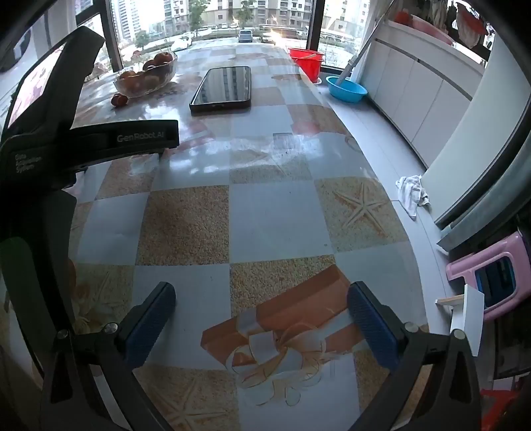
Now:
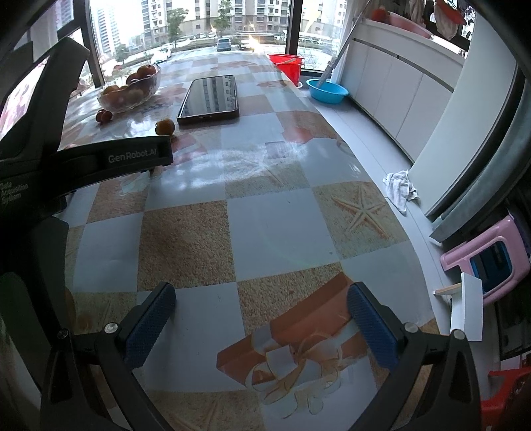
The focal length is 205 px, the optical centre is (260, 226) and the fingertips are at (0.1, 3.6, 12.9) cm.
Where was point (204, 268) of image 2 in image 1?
[200, 248]
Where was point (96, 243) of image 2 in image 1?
[102, 218]
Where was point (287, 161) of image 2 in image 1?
[293, 153]
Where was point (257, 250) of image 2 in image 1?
[253, 235]
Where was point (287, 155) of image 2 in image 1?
[293, 147]
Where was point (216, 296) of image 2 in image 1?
[209, 276]
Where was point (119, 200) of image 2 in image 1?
[128, 179]
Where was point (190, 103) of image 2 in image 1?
[204, 91]
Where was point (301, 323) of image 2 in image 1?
[288, 310]
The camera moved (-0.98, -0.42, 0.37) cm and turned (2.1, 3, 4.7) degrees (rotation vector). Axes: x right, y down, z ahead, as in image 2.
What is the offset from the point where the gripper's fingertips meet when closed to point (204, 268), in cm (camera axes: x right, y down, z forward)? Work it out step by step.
In image 1: (200, 248)
Lens distortion: small
With the camera's turn undone = (200, 248) rotated by (-2.1, -3, -4.7) degrees = (190, 261)
Shift in x = 190 − 204 = -14 px
Pixels from centre = 190 − 260 = -70 px
Depth = (focal length × move right − pixels from centre × move ahead) / shift = (205 × (-0.98) − (-70) × 0.37) / (-14) = (-200.9 − (-25.9)) / (-14) = -175 / (-14) = 12.5 cm
Right of the camera ≈ -3.5 cm
Down from the camera ≈ 2.7 cm
Offset = (right, down, depth) − fingertips = (-3.5, 2.7, 12.5) − (0.1, 3.6, 12.9) = (-3.6, -0.9, -0.4) cm
Between the fingers? maybe
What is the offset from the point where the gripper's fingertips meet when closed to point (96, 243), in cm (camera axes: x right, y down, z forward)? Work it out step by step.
In image 1: (102, 218)
Lens distortion: too large to triangulate
Depth by eye ≈ 13.5 cm
Right of the camera ≈ -14.2 cm
Down from the camera ≈ 1.4 cm
Offset = (right, down, depth) − fingertips = (-14.2, 1.4, 13.5) − (0.1, 3.6, 12.9) = (-14.3, -2.2, 0.6) cm
Between the fingers? no
